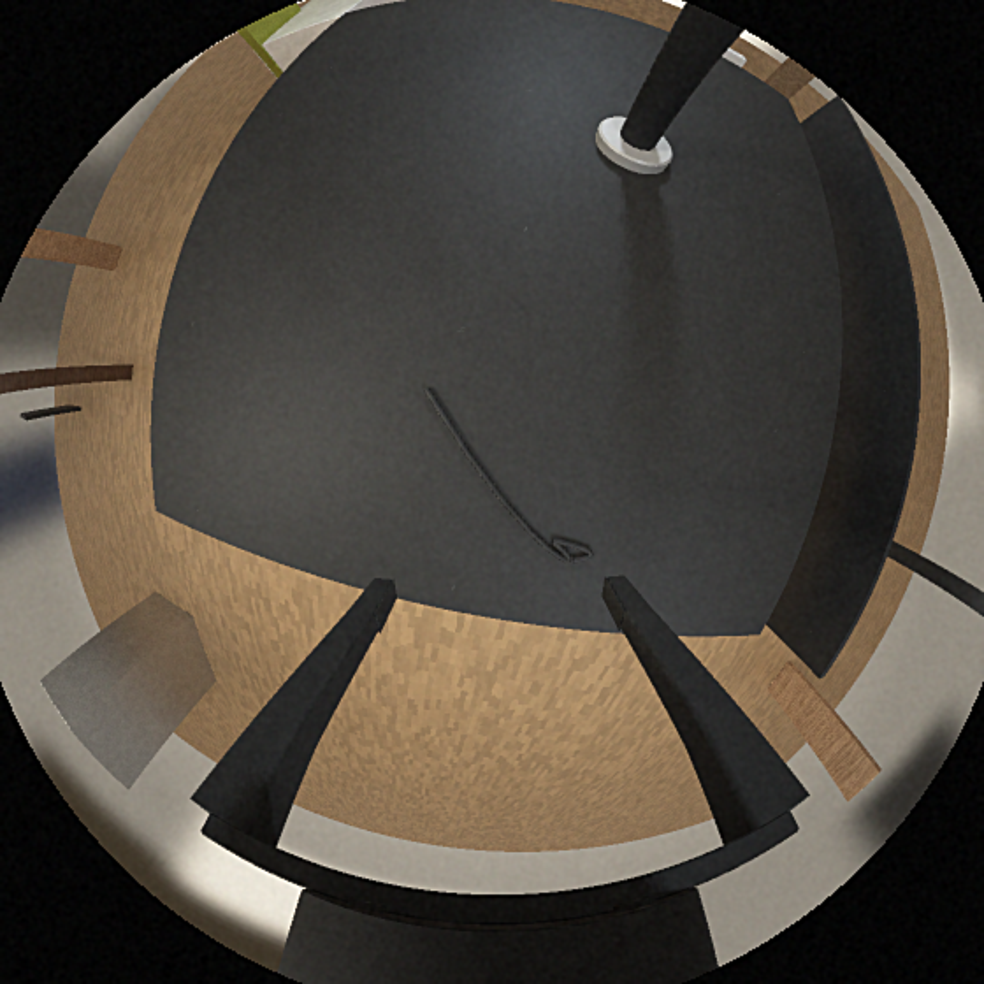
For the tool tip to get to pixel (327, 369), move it 16.8 centimeters to the left, 11.2 centimeters up and 18.9 centimeters forward.
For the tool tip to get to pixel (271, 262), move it 25.5 centimeters to the left, 25.4 centimeters up and 19.3 centimeters forward.
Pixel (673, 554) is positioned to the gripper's right.
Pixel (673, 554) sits 32.1 centimeters from the camera.
